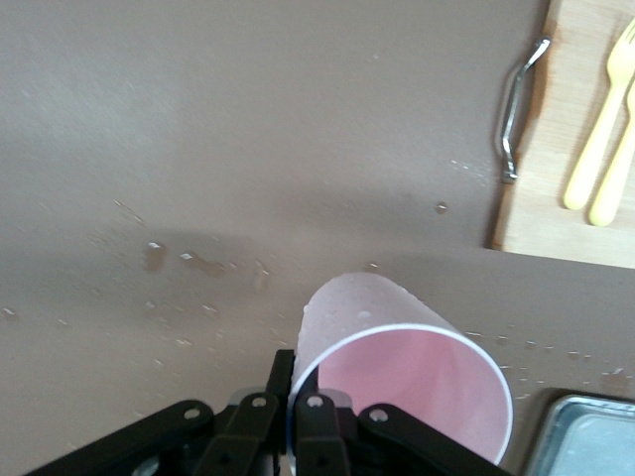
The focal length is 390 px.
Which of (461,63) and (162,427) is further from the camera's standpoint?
(461,63)

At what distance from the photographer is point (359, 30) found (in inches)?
11.31

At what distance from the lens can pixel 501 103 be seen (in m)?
0.318

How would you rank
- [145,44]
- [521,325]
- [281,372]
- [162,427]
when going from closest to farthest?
[162,427]
[281,372]
[145,44]
[521,325]

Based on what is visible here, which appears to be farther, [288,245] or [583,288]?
[583,288]

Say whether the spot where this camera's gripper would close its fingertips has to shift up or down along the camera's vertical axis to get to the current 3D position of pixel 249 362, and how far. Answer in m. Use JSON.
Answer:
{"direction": "down", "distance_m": 0.041}

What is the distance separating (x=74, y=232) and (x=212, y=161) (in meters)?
0.114

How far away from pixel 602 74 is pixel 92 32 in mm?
387

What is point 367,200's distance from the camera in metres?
0.316

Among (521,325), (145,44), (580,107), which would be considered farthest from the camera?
(521,325)

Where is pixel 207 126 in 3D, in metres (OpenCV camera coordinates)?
(-0.083, -0.085, 0.283)

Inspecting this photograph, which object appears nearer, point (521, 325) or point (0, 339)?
point (0, 339)

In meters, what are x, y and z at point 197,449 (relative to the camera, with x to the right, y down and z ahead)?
(-0.035, 0.059, 0.108)

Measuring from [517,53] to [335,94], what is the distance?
15.6 centimetres

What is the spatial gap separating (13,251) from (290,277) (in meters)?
0.204

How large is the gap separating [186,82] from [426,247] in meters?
0.231

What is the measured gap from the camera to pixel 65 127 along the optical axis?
0.267m

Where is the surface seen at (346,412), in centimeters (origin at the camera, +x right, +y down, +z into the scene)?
(0.8, 5.4, 12.1)

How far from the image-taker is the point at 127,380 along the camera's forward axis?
1.026ft

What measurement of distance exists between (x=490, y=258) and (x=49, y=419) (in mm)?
397

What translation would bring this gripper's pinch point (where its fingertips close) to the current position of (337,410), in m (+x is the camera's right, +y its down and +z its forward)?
(0.016, -0.009, -0.042)

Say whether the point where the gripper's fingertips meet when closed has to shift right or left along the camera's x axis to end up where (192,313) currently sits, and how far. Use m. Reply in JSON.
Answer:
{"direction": "left", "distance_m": 0.093}

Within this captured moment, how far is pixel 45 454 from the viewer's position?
12.35 inches

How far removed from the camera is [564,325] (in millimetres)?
379

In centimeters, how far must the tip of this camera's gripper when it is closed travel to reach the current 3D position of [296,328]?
16.6

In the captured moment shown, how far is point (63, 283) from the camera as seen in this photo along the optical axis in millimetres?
288

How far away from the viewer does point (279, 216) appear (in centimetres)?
30.6
